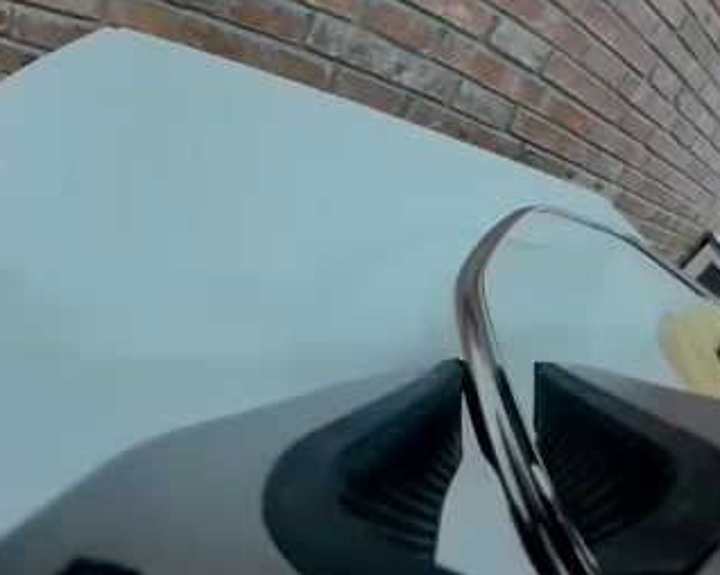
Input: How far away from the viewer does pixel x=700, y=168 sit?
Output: 623mm
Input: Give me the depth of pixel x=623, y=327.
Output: 272mm
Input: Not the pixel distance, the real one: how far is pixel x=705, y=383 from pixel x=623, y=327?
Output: 150mm
